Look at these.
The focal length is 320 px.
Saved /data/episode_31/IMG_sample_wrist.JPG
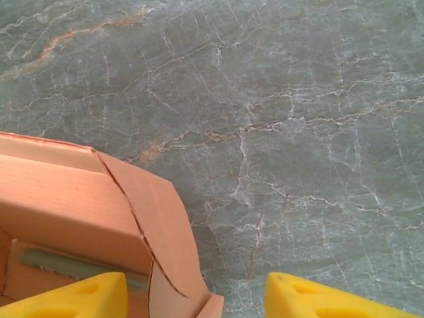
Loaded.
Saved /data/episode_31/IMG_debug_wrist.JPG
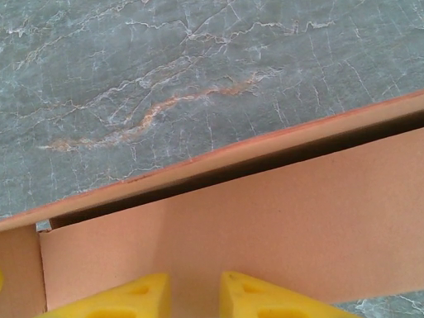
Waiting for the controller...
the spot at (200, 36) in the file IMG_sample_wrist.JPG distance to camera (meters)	0.225
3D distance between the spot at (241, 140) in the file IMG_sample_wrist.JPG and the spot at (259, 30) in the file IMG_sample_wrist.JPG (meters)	0.076
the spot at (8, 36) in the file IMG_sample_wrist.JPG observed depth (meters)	0.241
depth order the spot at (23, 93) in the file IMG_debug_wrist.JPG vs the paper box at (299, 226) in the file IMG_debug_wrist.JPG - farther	spot at (23, 93) in the file IMG_debug_wrist.JPG
